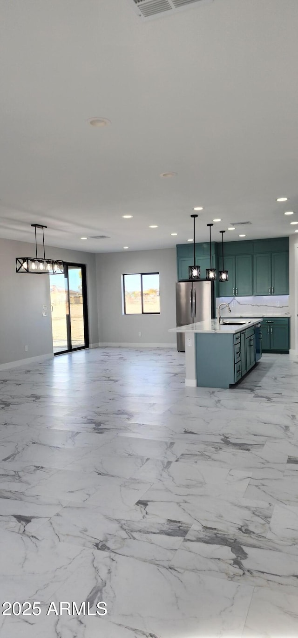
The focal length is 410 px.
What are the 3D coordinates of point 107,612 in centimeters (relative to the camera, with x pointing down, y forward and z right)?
(128, 181, -18)

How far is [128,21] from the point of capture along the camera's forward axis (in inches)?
73.4

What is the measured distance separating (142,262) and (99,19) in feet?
30.2

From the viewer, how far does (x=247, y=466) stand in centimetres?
331

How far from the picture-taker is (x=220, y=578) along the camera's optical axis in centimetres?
200

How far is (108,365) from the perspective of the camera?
8422 millimetres

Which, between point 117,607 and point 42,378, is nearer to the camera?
point 117,607

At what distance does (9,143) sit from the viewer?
10.5 feet

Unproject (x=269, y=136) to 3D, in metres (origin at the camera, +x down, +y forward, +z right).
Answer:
(-1.43, 3.24, 0.95)

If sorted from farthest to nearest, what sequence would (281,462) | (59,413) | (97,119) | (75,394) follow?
1. (75,394)
2. (59,413)
3. (281,462)
4. (97,119)

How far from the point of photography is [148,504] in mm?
2744

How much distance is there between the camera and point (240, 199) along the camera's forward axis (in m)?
5.38

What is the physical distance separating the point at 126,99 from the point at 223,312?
26.0 feet

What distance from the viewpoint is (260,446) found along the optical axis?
3.74 m

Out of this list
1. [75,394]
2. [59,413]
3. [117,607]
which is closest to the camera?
[117,607]

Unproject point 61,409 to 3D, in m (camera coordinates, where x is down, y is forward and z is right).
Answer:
(1.14, 5.19, -1.09)

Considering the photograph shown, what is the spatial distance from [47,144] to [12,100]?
726 millimetres

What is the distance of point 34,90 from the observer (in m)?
2.44

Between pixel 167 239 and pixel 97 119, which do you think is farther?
pixel 167 239

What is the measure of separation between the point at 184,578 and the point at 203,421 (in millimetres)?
2531

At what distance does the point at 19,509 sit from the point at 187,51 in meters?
2.90

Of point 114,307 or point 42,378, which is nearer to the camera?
point 42,378

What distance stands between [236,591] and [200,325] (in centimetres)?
515
